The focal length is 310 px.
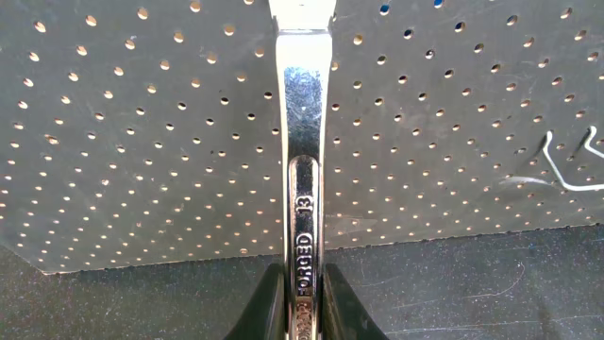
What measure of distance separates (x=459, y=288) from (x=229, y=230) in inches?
8.02

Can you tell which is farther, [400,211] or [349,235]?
[349,235]

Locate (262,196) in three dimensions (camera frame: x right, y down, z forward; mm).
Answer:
(-25, 20, 240)

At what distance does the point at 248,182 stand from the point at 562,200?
25.9cm

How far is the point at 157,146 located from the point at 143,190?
4.7 centimetres

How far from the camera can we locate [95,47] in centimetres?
15.8

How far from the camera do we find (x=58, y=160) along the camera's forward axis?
0.690 feet

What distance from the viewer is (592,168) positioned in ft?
0.743

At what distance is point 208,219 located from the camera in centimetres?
25.7

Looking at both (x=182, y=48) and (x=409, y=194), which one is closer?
(x=182, y=48)

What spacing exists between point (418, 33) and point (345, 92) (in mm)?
47

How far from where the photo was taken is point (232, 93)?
178mm

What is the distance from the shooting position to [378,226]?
27.0 cm

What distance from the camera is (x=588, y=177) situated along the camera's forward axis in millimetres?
233

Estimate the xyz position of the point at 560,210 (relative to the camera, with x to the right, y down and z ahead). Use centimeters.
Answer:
(22.7, 3.4, 26.0)

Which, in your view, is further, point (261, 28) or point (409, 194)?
point (409, 194)

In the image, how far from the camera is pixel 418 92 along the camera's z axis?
0.589 ft

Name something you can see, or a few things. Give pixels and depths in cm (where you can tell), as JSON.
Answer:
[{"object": "wrench", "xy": [302, 123]}, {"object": "pegboard", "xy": [142, 142], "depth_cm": 20.1}]
